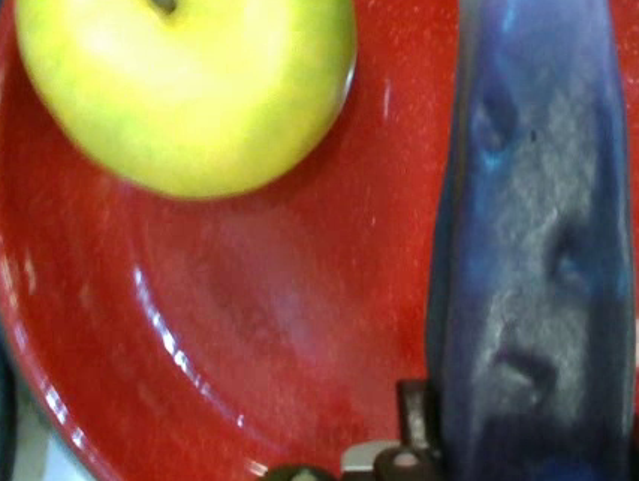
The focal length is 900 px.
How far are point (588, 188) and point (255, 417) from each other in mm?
161

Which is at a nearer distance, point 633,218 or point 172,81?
point 172,81

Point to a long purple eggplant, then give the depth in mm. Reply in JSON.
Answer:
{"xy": [534, 288], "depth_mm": 145}

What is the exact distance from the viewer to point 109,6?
21.5 centimetres

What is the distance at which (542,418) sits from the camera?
0.146 meters

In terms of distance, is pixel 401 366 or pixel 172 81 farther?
pixel 401 366

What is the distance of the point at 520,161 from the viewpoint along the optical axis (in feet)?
0.476

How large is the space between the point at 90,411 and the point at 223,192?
0.080m

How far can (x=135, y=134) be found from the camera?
0.717 ft

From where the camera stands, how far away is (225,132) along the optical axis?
0.214 m

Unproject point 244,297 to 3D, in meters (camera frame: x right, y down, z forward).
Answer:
(-0.023, 0.018, 0.282)

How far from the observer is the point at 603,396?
0.477ft

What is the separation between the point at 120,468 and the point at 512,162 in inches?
6.35

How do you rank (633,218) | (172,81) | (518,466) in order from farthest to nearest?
(633,218) → (172,81) → (518,466)

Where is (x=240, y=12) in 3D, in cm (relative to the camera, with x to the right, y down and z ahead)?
(-1.8, -5.2, 21.1)

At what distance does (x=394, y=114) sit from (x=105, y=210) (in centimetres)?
9.2

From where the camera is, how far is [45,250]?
264 millimetres

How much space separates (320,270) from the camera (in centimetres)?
27.7
